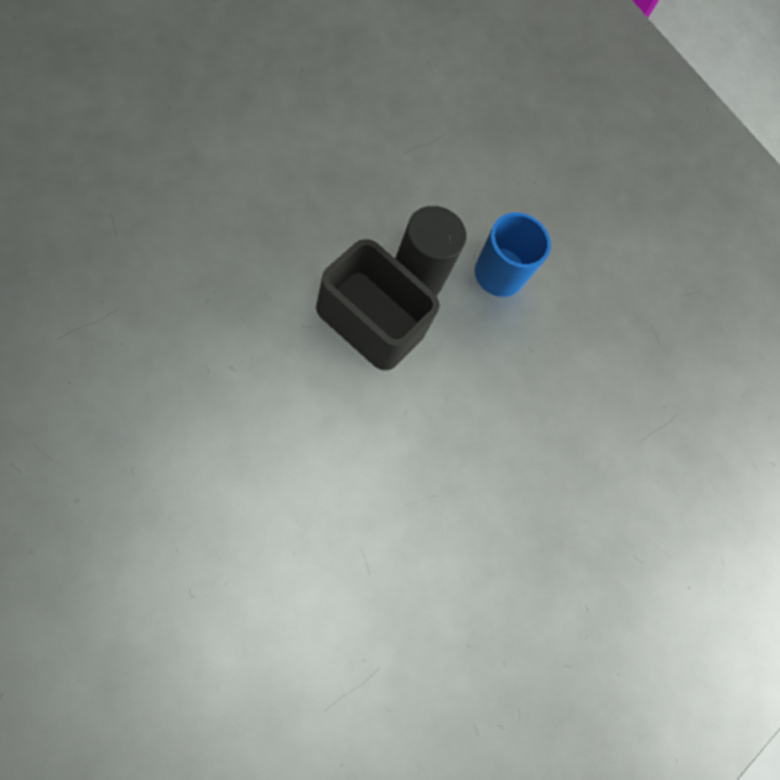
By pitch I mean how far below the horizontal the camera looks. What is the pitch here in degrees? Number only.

68

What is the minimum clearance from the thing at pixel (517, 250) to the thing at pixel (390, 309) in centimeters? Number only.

6

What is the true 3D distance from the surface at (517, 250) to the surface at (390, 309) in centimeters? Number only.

11

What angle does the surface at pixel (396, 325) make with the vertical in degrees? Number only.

90

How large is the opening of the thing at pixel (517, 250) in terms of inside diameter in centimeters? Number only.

4

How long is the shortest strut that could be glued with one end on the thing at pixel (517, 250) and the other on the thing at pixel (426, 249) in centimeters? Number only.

2

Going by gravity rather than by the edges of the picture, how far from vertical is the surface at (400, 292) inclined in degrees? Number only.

0

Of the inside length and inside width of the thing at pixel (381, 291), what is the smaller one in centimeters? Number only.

4

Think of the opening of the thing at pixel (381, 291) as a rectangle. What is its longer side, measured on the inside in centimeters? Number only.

7

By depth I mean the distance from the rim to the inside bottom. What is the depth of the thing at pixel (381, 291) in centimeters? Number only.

4

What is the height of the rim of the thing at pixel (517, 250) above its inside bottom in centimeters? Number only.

5

